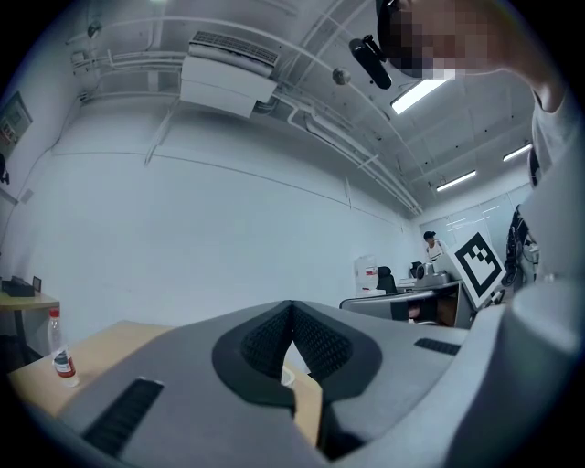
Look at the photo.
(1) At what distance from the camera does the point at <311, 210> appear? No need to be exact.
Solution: I'd say 1.7 m.
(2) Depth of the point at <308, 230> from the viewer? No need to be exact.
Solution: About 1.6 m from the camera.
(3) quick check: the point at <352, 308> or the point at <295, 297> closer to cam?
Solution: The nearer one is the point at <352, 308>.
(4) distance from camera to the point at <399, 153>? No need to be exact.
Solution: About 2.7 m.
